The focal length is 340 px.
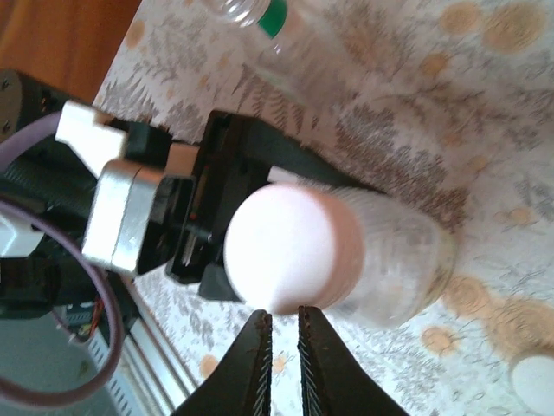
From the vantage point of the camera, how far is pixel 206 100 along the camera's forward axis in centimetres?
41.9

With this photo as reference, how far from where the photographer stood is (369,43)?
12.27 inches

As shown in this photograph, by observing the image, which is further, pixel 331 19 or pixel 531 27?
pixel 331 19

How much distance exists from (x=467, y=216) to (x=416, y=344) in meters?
0.105

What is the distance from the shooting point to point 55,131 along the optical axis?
148mm

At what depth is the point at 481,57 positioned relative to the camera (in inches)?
10.22

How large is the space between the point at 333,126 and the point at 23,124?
9.47 inches

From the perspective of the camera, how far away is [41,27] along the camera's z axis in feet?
1.688

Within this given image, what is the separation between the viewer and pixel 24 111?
0.161 m

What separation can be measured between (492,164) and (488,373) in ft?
0.489

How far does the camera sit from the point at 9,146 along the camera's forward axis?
15.2 centimetres

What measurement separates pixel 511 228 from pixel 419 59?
15.6 centimetres

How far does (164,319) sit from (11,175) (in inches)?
11.14

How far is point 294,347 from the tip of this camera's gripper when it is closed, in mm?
237

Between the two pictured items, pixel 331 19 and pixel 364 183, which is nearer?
pixel 364 183

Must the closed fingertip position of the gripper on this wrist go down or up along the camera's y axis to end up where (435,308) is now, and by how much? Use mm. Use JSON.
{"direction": "down", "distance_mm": 42}

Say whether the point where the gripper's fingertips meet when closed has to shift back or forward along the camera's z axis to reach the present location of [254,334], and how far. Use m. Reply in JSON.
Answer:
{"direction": "back", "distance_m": 0.022}

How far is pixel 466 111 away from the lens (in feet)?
0.856

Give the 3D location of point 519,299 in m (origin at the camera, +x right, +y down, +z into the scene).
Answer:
(0.165, 0.060, 0.228)

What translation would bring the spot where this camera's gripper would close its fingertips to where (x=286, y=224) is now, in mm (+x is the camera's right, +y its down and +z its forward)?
(0, -28, 2)

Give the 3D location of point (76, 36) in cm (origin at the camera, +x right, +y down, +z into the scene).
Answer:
(-33.2, -28.7, 54.9)

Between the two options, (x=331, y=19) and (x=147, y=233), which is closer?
(x=147, y=233)

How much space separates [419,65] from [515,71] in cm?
7.0

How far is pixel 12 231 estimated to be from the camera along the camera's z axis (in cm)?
22.1

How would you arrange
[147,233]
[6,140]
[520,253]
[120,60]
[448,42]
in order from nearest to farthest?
[147,233]
[6,140]
[520,253]
[448,42]
[120,60]

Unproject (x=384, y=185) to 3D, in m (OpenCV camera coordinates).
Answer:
(0.091, -0.022, 0.287)

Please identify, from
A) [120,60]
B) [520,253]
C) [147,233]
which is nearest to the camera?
[147,233]
